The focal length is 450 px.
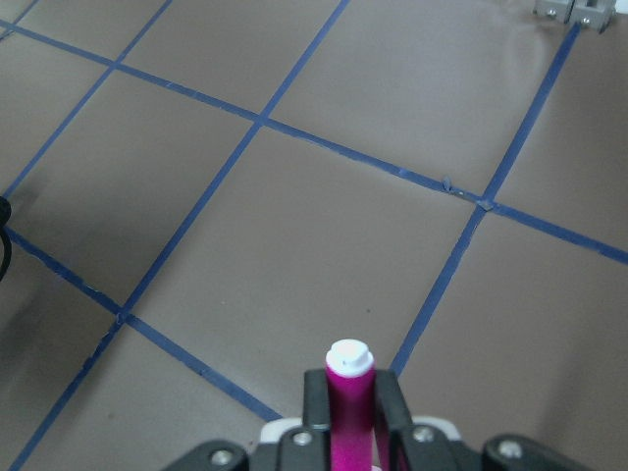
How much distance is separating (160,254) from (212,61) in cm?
24.7

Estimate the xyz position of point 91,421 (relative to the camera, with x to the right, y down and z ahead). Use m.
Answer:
(-0.197, 0.163, 0.390)

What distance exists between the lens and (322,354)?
14.49 inches

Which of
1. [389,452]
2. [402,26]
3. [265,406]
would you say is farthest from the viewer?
[402,26]

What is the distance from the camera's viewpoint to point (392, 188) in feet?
1.36

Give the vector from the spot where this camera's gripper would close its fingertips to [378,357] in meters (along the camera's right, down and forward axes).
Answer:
(0.035, 0.038, 0.197)

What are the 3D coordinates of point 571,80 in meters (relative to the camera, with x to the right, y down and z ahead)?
(0.233, -0.140, 0.418)

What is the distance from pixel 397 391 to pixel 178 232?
0.35 metres

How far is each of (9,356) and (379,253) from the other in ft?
1.21

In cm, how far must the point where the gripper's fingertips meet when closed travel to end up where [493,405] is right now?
21.0

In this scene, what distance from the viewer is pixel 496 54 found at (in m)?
0.45

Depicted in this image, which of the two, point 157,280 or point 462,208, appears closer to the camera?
point 462,208

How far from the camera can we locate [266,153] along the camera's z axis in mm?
465

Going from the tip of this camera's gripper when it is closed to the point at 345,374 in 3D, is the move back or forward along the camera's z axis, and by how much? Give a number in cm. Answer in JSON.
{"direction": "back", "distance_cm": 2.0}

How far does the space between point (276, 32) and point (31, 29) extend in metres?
0.40

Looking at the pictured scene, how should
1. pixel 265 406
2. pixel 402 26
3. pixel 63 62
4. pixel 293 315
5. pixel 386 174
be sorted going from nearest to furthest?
pixel 265 406
pixel 293 315
pixel 386 174
pixel 402 26
pixel 63 62

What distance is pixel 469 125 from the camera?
0.42m

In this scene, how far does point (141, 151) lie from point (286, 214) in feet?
0.65

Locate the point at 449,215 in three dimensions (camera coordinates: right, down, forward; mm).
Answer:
(112, -15, 392)

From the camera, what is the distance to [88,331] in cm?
42.8

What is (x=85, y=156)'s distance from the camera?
52.5 cm

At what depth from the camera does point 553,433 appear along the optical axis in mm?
310

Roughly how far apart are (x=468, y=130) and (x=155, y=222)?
0.32 meters

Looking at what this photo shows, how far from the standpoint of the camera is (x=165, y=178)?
1.586 ft

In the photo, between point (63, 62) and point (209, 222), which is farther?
point (63, 62)

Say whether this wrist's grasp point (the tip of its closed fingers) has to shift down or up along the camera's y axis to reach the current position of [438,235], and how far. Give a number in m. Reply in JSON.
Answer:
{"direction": "up", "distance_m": 0.057}

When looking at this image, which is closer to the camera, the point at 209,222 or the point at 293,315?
the point at 293,315
